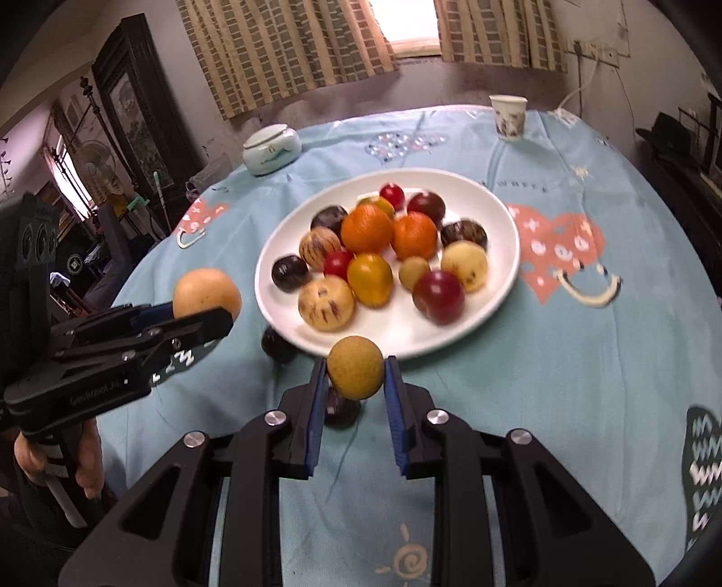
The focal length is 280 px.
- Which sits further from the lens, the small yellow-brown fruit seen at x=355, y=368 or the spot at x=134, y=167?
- the spot at x=134, y=167
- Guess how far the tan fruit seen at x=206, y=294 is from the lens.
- 0.147 meters
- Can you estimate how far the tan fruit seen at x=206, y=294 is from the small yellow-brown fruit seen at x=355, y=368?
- 0.100 meters
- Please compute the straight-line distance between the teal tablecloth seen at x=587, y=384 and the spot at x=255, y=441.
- 0.214 meters
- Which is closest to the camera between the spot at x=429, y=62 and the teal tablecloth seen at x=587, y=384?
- the teal tablecloth seen at x=587, y=384
